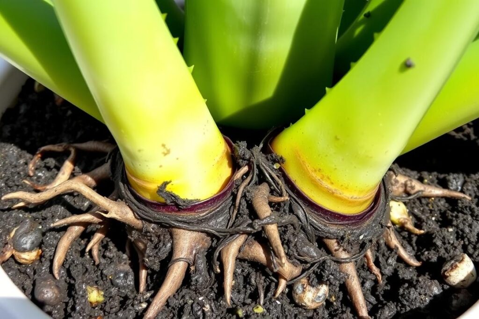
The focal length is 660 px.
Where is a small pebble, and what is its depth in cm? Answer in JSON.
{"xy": [309, 294], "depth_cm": 27.2}
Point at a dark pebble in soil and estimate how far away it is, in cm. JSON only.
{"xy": [26, 236], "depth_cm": 29.0}
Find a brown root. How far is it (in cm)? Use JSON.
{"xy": [87, 193], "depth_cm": 25.5}
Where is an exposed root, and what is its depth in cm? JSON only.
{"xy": [264, 213], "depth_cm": 25.3}
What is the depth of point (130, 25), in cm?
20.7
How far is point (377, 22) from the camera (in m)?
0.278
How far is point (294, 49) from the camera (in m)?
0.248
